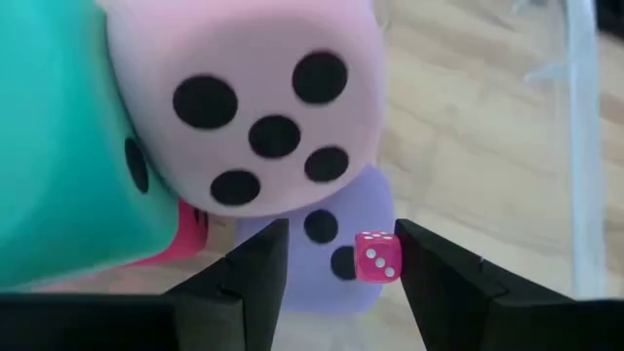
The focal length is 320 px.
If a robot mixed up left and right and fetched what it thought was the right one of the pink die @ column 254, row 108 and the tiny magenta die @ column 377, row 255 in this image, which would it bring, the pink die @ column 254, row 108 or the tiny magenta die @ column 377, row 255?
The pink die.
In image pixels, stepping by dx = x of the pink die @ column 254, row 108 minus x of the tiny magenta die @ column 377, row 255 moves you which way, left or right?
Left.
